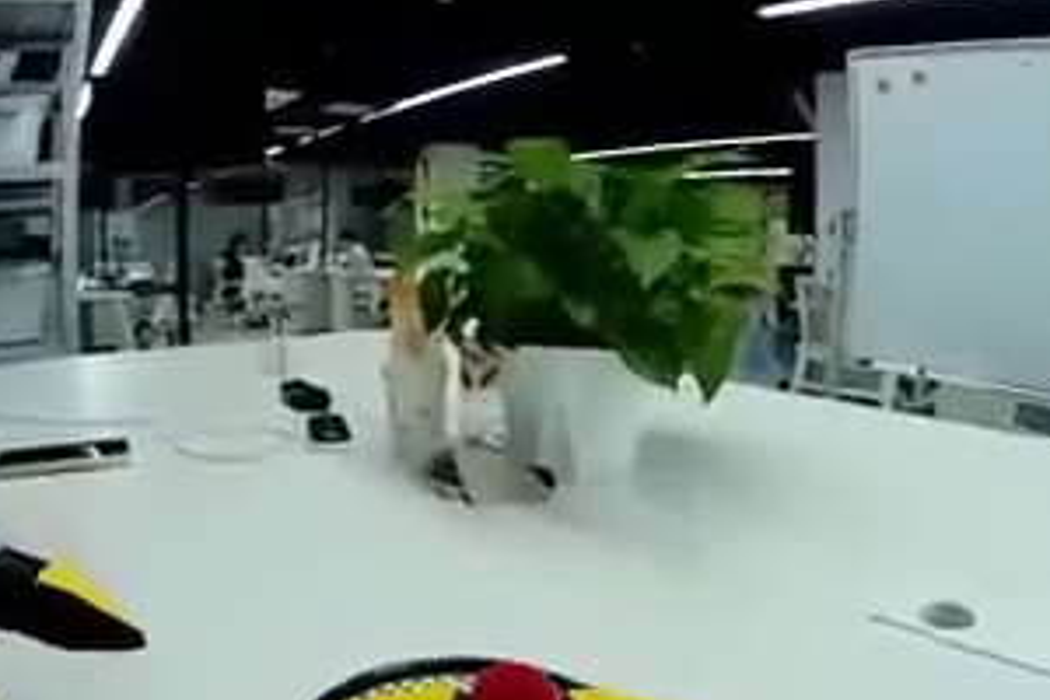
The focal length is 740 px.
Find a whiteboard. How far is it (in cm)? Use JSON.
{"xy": [1048, 187], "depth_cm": 96.1}
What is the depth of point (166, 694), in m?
0.34
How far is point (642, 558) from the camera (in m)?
0.53
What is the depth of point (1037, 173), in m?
0.97
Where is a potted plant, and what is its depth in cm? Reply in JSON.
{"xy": [607, 278], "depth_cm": 63.6}
